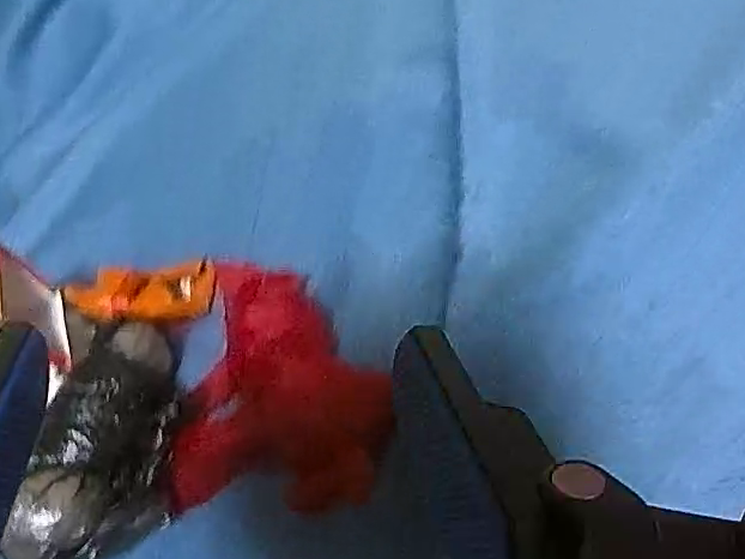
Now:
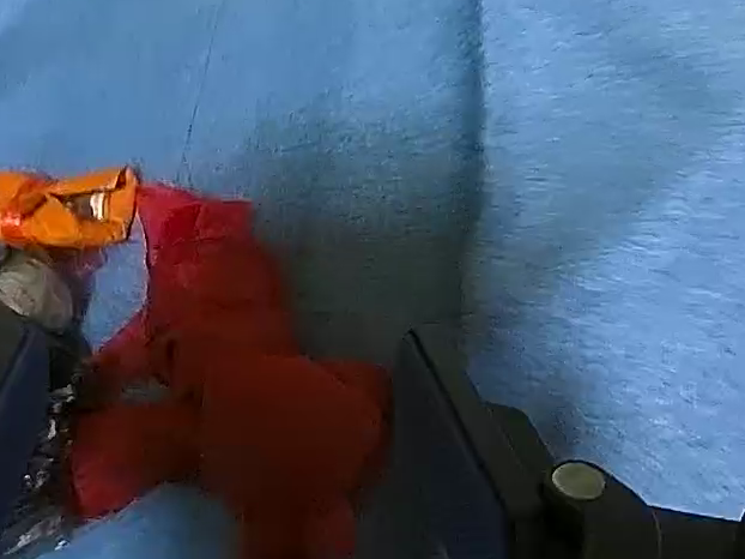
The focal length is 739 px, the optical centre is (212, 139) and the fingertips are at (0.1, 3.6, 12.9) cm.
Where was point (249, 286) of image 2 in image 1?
[300, 328]
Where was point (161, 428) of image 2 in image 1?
[235, 432]
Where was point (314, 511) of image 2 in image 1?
[343, 493]
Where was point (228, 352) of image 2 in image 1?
[281, 361]
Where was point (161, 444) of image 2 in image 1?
[235, 444]
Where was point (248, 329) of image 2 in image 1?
[298, 356]
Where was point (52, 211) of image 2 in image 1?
[152, 292]
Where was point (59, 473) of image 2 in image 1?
[164, 470]
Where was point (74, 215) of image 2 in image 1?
[169, 294]
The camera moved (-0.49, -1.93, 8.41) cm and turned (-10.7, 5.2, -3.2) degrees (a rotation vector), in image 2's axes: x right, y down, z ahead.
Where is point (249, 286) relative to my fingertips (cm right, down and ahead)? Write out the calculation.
In image 1: (300, 328)
Lens distortion: small
With the camera's turn undone = (300, 328) rotated by (10.7, -5.2, 3.2) degrees = (224, 188)
Shift in y = 188 − 286 = -98 px
Pixels from centre = 188 − 139 = 49 px
Depth = (focal length × move down − pixels from centre × move ahead) / shift = (739 × (-1.93) − 49 × 8.41) / (-98) = (-1426.27 − 412.09) / (-98) = -1838.36 / (-98) = 18.8 cm
Right of the camera = (x − centre x) × depth / focal length = (249 − 212) × 18.8 / 739 = 0.9 cm
Down from the camera = (y − centre y) × depth / focal length = (286 − 139) × 18.8 / 739 = 3.7 cm
Offset = (right, down, depth) − fingertips = (0.9, 3.7, 18.8) − (0.1, 3.6, 12.9) = (0.8, 0.1, 5.9) cm
Between the fingers? no
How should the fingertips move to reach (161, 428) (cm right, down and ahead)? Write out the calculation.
In image 1: (235, 432)
Lens distortion: large, but it mostly cancels out here
With the camera's turn undone = (235, 432) rotated by (10.7, -5.2, 3.2) degrees = (156, 281)
Shift in y = 281 − 428 = -147 px
Pixels from centre = 281 − 139 = 142 px
Depth = (focal length × move down − pixels from centre × move ahead) / shift = (739 × (-1.93) − 142 × 8.41) / (-147) = (-1426.27 − 1194.22) / (-147) = -2620.49 / (-147) = 17.8 cm
Right of the camera ≈ -1.3 cm
Down from the camera ≈ 7.4 cm
Offset = (right, down, depth) − fingertips = (-1.3, 7.4, 17.8) − (0.1, 3.6, 12.9) = (-1.4, 3.8, 4.9) cm
Between the fingers? no
